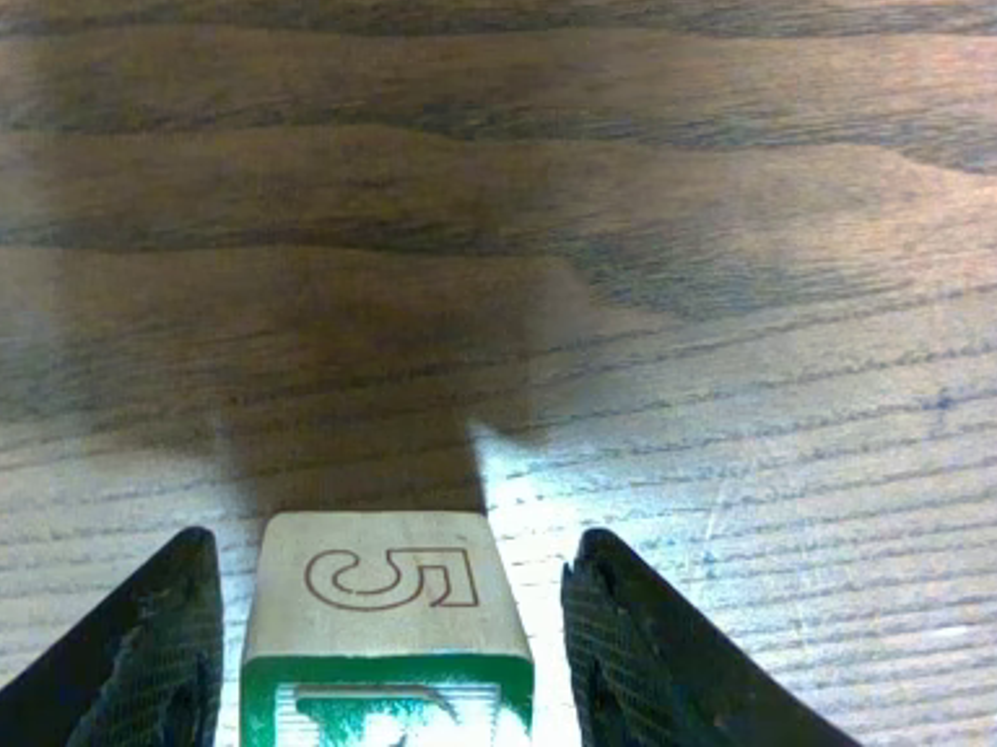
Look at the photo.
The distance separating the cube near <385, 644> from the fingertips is 1.0cm.
